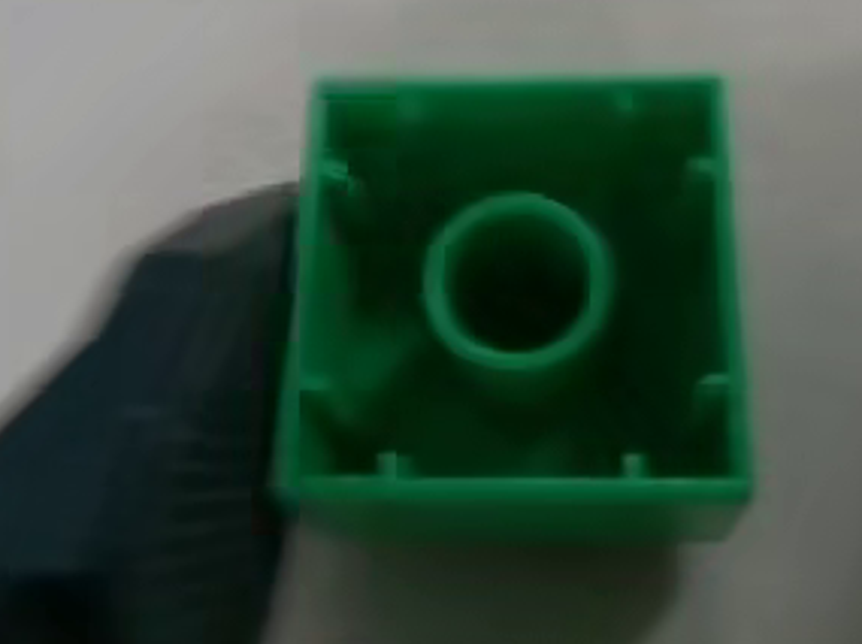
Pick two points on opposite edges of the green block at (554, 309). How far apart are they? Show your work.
Actual size ~ 3.1 cm
Endpoints: (294, 309), (736, 309)
Apparent size = 736 - 294 = 442 px
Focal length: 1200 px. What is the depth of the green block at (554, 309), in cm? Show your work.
Depth = focal length * actual size / apparent size = 1200 * 3.1 / 442 = 8.4 cm
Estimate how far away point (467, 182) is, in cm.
9.8
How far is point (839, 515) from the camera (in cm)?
10.1
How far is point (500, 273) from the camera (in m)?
0.10
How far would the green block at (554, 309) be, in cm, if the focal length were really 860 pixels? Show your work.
Depth = focal length * actual size / apparent size = 860 * 3.1 / 442 = 6.0 cm
